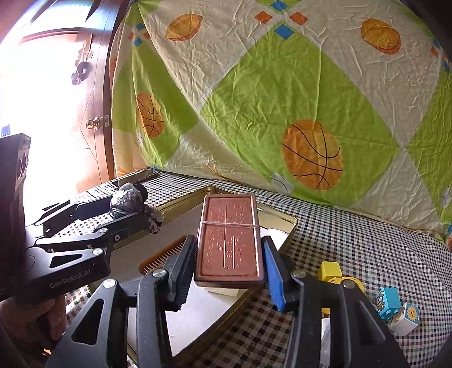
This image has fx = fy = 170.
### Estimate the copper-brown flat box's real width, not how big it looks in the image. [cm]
around 4.1 cm

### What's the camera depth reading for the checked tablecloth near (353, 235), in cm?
around 29.7 cm

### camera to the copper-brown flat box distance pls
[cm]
around 11.3 cm

